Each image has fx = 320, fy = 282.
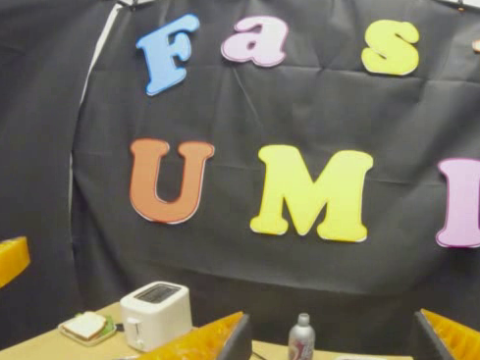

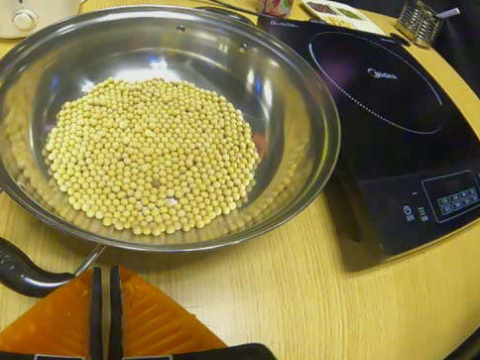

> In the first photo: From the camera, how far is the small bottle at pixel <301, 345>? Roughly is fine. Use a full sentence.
The small bottle at pixel <301, 345> is at a depth of 628 mm.
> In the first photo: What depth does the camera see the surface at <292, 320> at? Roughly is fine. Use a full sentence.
The z-distance from the camera to the surface at <292, 320> is 876 mm.
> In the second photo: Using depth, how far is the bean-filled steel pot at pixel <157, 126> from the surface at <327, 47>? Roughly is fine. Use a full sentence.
Measured point to point, the bean-filled steel pot at pixel <157, 126> and the surface at <327, 47> are 242 mm apart.
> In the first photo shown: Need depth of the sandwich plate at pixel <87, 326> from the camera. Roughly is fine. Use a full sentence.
Relative to the camera, the sandwich plate at pixel <87, 326> sits at a depth of 727 mm.
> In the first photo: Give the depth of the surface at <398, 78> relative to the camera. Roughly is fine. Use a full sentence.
Relative to the camera, the surface at <398, 78> sits at a depth of 881 mm.
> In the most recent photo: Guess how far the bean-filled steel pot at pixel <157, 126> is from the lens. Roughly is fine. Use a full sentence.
The photo places the bean-filled steel pot at pixel <157, 126> at a depth of 249 mm.
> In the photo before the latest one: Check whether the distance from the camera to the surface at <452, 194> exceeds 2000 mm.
No.
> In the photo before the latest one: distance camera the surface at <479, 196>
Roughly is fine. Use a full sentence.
By my estimate, the surface at <479, 196> is 723 mm from the camera.
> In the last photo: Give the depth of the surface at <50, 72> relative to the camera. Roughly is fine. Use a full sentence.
From the lens, the surface at <50, 72> is about 216 mm away.
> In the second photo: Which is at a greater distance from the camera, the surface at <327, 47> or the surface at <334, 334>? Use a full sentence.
Looking at the surface at <327, 47> and the surface at <334, 334>, the one further back is the surface at <327, 47>.
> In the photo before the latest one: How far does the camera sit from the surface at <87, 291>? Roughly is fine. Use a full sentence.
The estimated depth of the surface at <87, 291> from the camera is 1131 mm.
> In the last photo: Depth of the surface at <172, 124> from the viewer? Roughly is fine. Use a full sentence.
By my estimate, the surface at <172, 124> is 255 mm from the camera.
